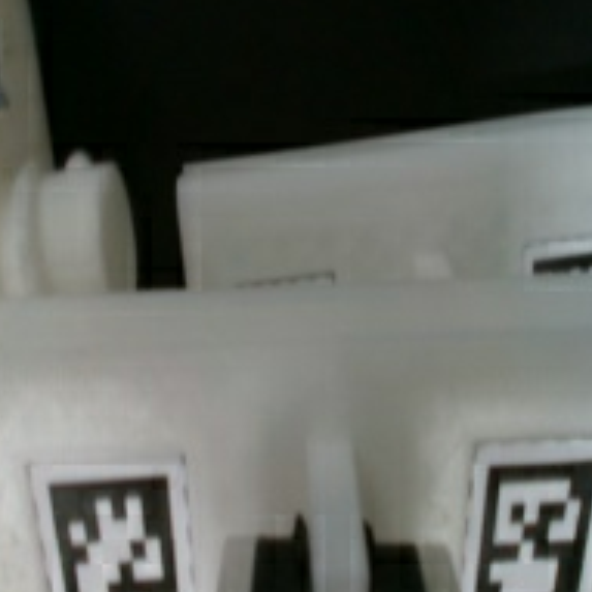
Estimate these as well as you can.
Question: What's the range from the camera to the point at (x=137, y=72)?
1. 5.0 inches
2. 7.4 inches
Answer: 1

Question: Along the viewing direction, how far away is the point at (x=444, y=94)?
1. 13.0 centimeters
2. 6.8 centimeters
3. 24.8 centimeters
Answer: 1

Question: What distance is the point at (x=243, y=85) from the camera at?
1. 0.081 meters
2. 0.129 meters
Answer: 2

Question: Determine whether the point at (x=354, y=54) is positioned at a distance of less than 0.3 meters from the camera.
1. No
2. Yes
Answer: 2

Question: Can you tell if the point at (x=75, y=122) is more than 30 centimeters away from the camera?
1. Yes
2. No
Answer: 2

